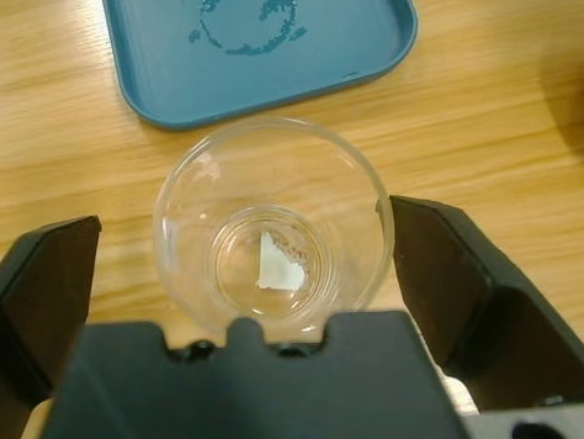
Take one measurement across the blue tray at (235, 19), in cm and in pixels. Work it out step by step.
Real size ≈ 17.7 cm
Edges: (109, 25), (415, 25)
Apparent size = 415 - 109 = 306 px
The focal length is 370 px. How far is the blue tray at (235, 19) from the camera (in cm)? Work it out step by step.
Depth = focal length * real size / apparent size = 370 * 17.7 / 306 = 21.4 cm
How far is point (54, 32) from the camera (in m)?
0.230
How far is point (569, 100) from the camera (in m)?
0.198
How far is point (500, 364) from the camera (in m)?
0.075
